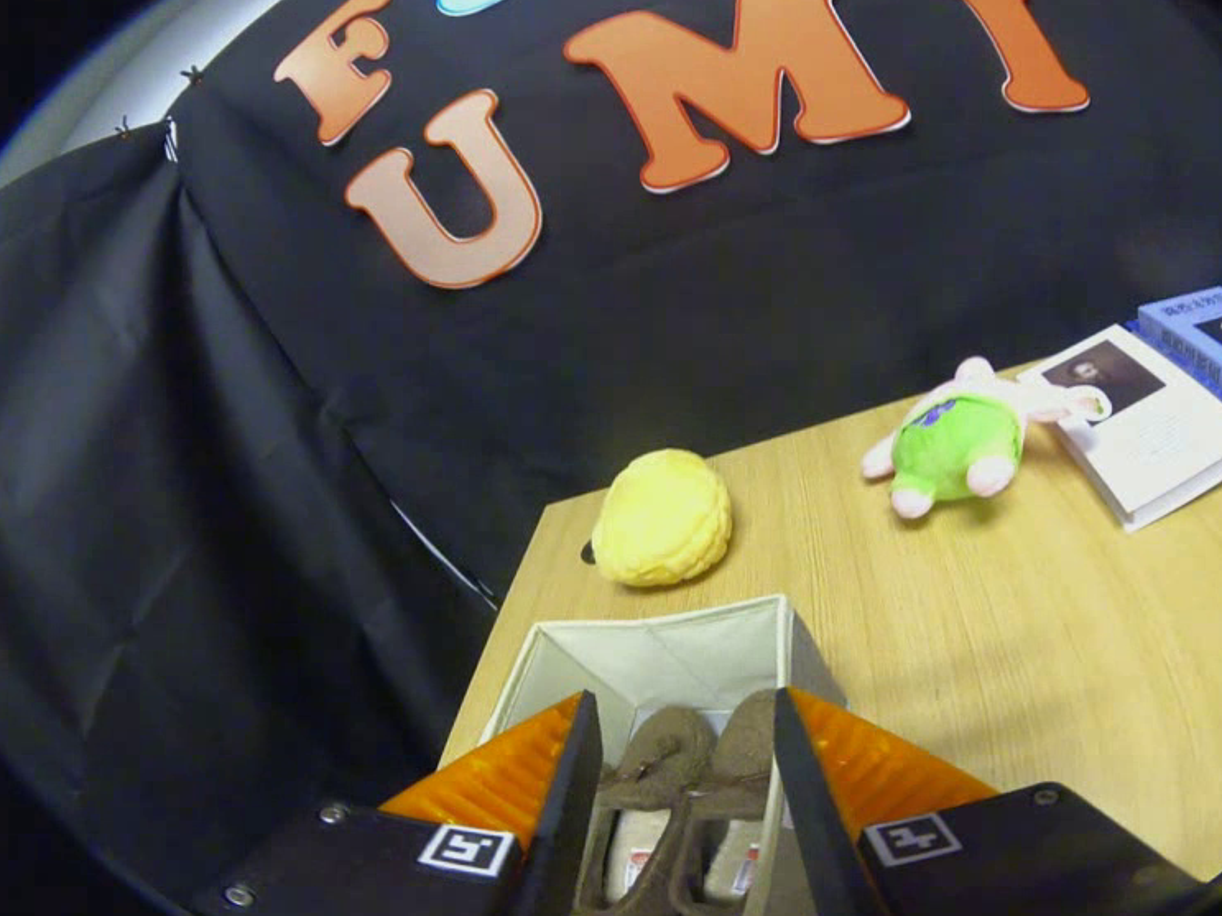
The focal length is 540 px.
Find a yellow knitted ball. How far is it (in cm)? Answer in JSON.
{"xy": [661, 532], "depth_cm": 53.6}
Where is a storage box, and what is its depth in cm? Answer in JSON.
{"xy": [691, 660], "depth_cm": 33.6}
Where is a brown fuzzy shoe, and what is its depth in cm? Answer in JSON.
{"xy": [670, 745], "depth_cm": 34.3}
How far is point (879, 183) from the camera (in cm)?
52.8
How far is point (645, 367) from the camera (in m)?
0.733
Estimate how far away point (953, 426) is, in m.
0.428
